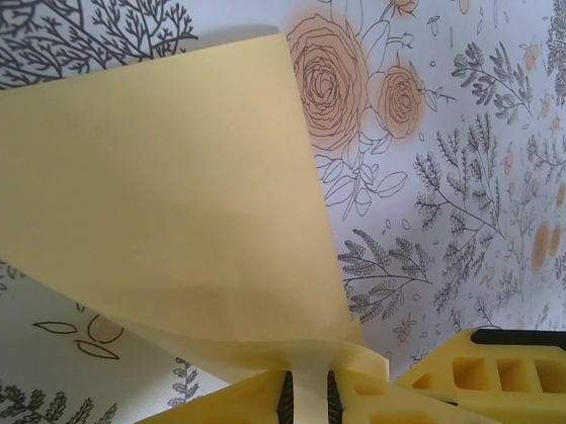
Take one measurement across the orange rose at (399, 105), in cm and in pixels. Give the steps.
Real size ≈ 2.6 cm
Edge pixels: (399, 67), (399, 138)
Size in pixels = 138 − 67 = 71 px
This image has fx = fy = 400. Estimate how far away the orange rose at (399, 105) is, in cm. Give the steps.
Distance from the camera = focal length × real size / size in pixels = 400 × 2.6 / 71 = 14.6 cm
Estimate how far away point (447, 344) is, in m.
0.125
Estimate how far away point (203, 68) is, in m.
0.091
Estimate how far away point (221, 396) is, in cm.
7.6
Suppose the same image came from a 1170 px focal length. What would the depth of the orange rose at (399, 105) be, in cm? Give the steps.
Distance from the camera = focal length × real size / size in pixels = 1170 × 2.6 / 71 = 42.8 cm
